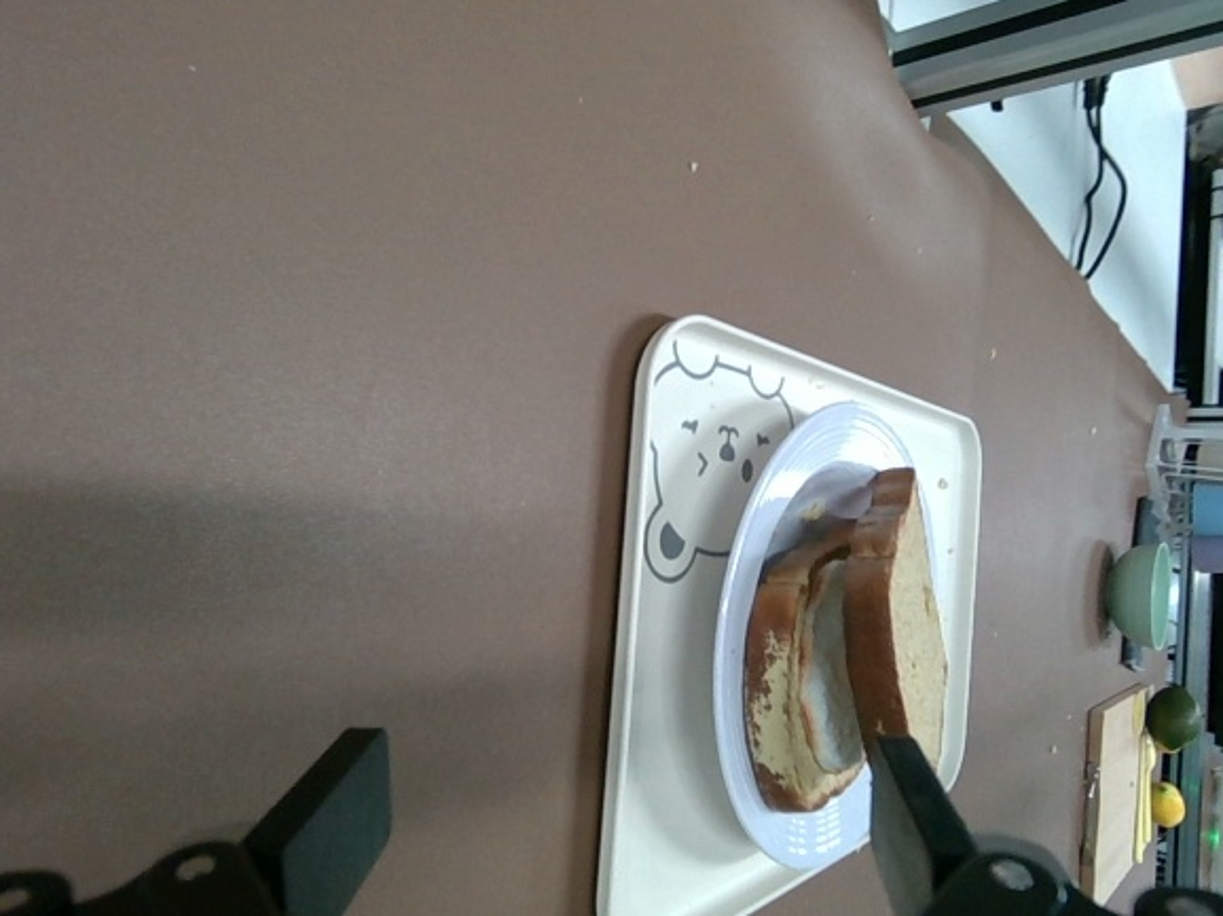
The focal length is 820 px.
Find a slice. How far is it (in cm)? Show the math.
Location: (807, 752)
Edges: (793, 551), (808, 811)
Span in pixels = √((808 − 793)² + (811 − 551)²) = 260 px
Actual span ≈ 11.1 cm
Depth = focal length × actual span / span in pixels = 820 × 11.1 / 260 = 35.0 cm
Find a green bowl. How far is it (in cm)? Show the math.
Location: (1139, 574)
Edges: (1139, 546), (1139, 644)
Span in pixels = 644 − 546 = 98 px
Actual span ≈ 12.0 cm
Depth = focal length × actual span / span in pixels = 820 × 12.0 / 98 = 100.4 cm
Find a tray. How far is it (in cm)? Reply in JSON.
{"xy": [684, 874], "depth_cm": 35.8}
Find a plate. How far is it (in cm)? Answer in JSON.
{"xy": [819, 472], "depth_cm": 38.9}
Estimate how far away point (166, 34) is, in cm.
19.8
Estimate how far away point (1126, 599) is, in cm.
100.4
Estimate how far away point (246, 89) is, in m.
0.21
